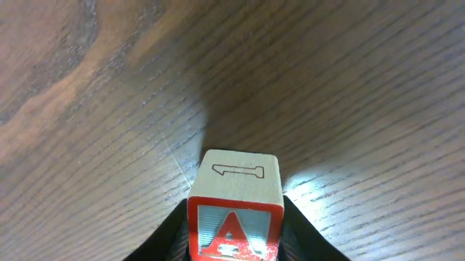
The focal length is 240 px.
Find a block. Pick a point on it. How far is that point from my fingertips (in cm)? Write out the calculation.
Where the fingertips would meet: pixel (229, 215), depth: about 9.5 cm
Block: pixel (235, 199), depth: about 7.2 cm
Forward = object depth - fingertip depth = 7.2 - 9.5 = -2.3 cm
Right of the fingertips: about 0.2 cm
Down from the fingertips: about -1.3 cm
Straight-line distance = sqrt(forward^2 + right^2 + down^2) = sqrt((-2.3)^2 + 0.2^2 + (-1.3)^2) = 2.6 cm
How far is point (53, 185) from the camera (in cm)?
12.2
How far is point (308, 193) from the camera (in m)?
0.099
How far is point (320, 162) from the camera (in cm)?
9.2
